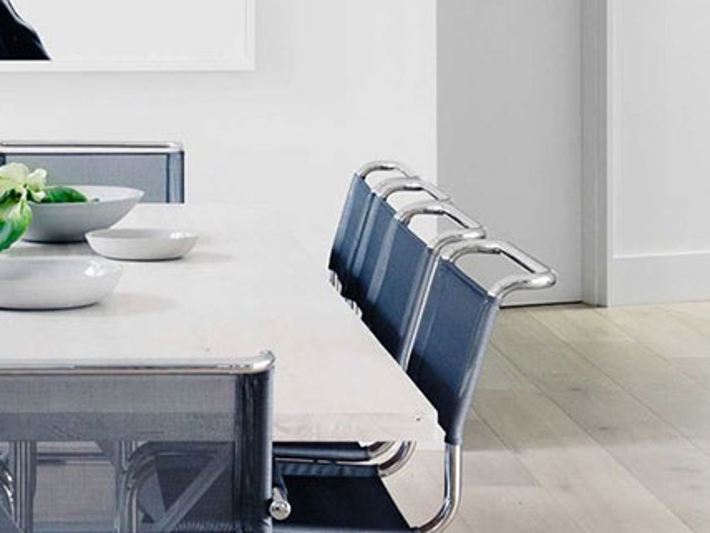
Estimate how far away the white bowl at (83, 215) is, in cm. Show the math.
Opposite edges: (32, 209), (139, 203)
True size: about 19.2 cm
Size in pixels = sqrt((139 - 32)^2 + (209 - 203)^2) = 107 px
Focal length: about 1770 px
Depth = focal length * true size / size in pixels = 1770 * 19.2 / 107 = 317.6 cm
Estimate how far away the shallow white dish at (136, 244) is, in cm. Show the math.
Opposite edges: (87, 243), (194, 246)
True size: about 18.6 cm
Size in pixels = sqrt((194 - 87)^2 + (246 - 243)^2) = 107 px
Depth = focal length * true size / size in pixels = 1770 * 18.6 / 107 = 307.7 cm
